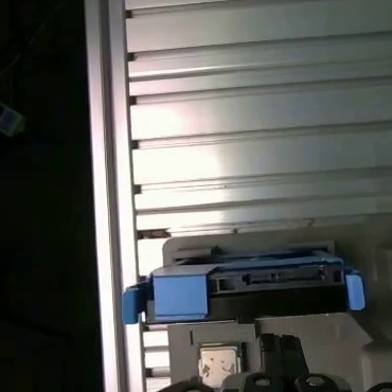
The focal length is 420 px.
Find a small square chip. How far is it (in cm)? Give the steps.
Pixel: (219, 364)
Edge pixels: (198, 366), (241, 366)
Span in pixels = 241 − 198 = 43 px
Real span ≈ 3.4 cm
Depth = focal length × real span / span in pixels = 420 × 3.4 / 43 = 33.2 cm
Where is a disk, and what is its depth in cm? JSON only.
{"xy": [247, 288], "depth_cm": 20.6}
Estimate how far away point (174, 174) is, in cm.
36.7
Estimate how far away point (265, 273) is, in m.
0.207
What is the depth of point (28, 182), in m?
1.206
